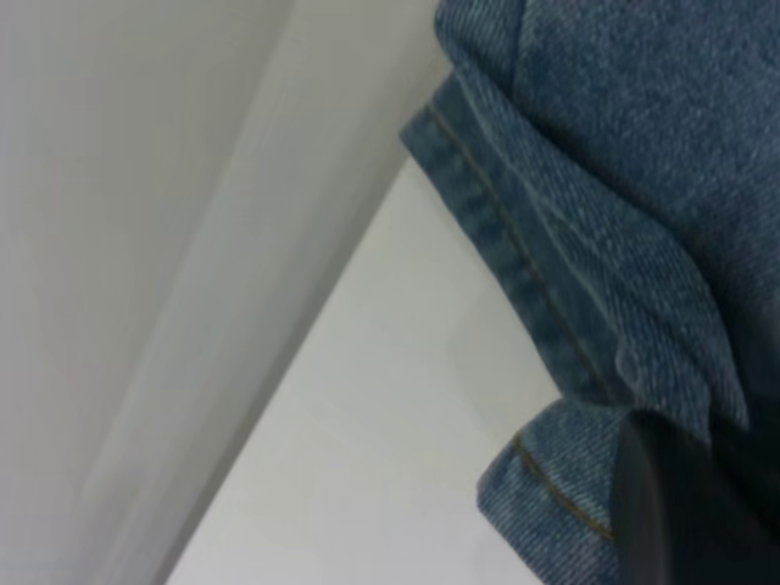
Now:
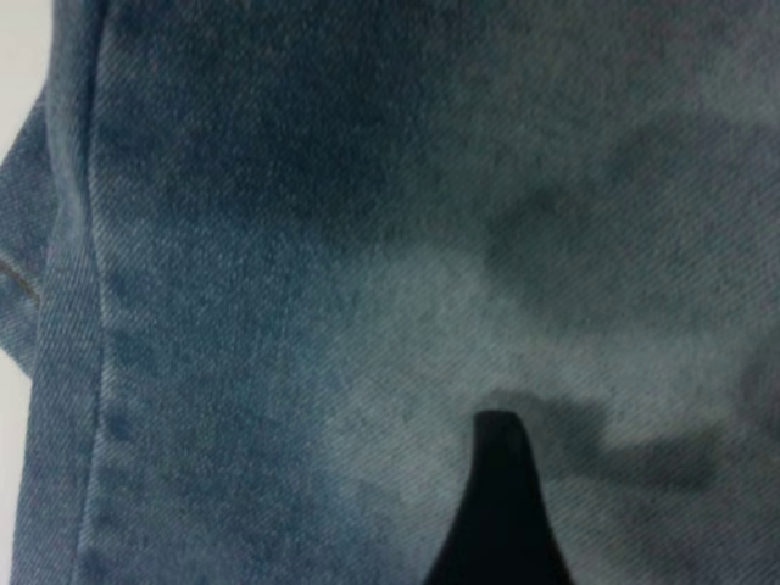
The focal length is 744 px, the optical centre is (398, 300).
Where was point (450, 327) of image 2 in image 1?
out of view
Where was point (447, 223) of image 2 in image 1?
out of view
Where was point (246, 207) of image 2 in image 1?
out of view
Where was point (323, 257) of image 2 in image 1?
out of view
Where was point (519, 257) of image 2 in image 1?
out of view
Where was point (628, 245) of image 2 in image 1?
out of view
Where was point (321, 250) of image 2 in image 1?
out of view
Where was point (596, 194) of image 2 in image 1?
out of view
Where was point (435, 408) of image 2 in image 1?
out of view
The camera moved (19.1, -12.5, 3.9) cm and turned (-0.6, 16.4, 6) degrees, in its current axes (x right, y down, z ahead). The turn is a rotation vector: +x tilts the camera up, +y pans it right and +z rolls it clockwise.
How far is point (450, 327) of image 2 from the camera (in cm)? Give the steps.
Same point in image 1: out of view, so can't triangulate
Depth by eye ~ 13.5 cm
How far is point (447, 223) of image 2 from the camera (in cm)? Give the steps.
Same point in image 1: out of view, so can't triangulate
Depth by eye ~ 13.3 cm
